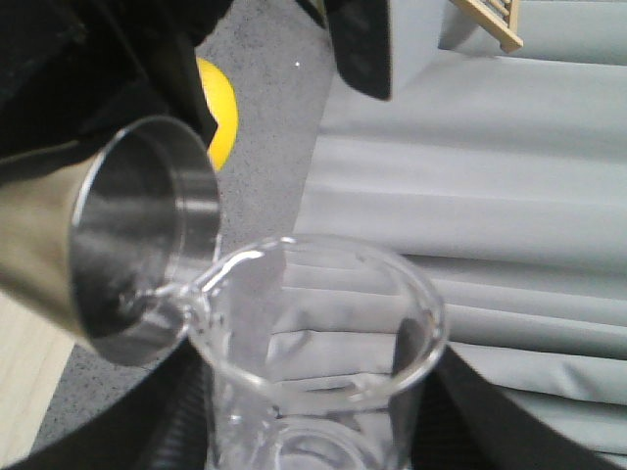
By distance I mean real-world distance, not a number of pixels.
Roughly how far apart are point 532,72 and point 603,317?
348 millimetres

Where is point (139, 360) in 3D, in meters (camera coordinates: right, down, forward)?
(-0.035, 0.027, 0.095)

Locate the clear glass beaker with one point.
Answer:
[313,343]

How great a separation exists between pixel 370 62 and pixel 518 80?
0.63m

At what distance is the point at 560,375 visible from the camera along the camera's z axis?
1.663ft

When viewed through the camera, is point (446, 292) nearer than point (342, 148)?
Yes

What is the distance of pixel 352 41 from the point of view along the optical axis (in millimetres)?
130

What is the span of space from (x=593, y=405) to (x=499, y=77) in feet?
1.44

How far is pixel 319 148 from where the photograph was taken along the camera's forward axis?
0.73 meters

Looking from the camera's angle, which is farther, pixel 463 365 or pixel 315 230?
pixel 315 230

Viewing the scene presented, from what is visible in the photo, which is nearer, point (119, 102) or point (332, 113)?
point (119, 102)

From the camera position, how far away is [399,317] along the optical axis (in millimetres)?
109

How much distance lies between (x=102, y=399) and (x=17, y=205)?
0.928 feet

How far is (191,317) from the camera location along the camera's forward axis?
0.10m

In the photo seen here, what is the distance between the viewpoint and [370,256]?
0.10 meters

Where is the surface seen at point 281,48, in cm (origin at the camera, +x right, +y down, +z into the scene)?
(-4.1, -20.5, 56.1)

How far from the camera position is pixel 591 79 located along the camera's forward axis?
655mm

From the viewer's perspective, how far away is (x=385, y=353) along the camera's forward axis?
11.9 centimetres
